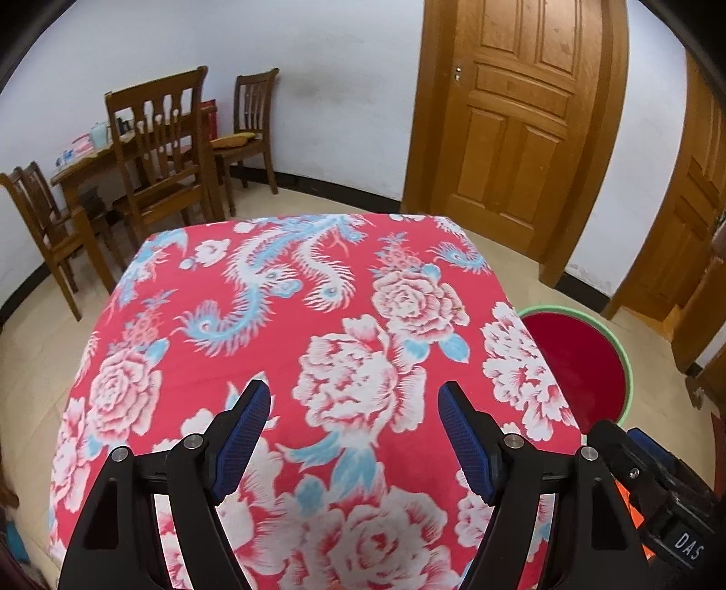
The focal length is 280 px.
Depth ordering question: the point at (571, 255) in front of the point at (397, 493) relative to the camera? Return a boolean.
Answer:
False
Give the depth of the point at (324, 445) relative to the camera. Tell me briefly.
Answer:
20.7 centimeters.
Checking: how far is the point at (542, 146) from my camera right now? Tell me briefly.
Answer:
Roughly 103.7 centimeters from the viewpoint.
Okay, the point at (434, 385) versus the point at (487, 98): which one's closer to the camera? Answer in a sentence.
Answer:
The point at (434, 385) is nearer.
